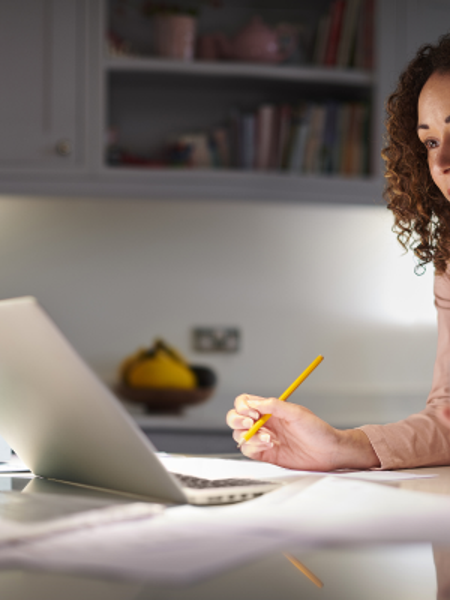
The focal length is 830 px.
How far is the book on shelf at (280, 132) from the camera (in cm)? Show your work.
Edges: (284, 103), (279, 169)
True size ≈ 20.6 cm
Apparent size = sqrt((284 - 279)^2 + (169 - 103)^2) = 66 px
Depth = focal length * true size / apparent size = 830 * 20.6 / 66 = 259.1 cm
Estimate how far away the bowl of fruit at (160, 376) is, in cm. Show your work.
Edges: (127, 357), (202, 402)
True size ≈ 25.1 cm
Apparent size = sqrt((202 - 127)^2 + (402 - 357)^2) = 87 px
Depth = focal length * true size / apparent size = 830 * 25.1 / 87 = 239.5 cm
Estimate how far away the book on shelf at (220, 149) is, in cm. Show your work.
Edges: (217, 126), (223, 167)
True size ≈ 12.8 cm
Apparent size = sqrt((223 - 217)^2 + (167 - 126)^2) = 41 px
Depth = focal length * true size / apparent size = 830 * 12.8 / 41 = 259.1 cm
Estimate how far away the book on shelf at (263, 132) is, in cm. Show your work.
Edges: (266, 103), (263, 170)
True size ≈ 20.7 cm
Apparent size = sqrt((266 - 263)^2 + (170 - 103)^2) = 67 px
Depth = focal length * true size / apparent size = 830 * 20.7 / 67 = 256.4 cm
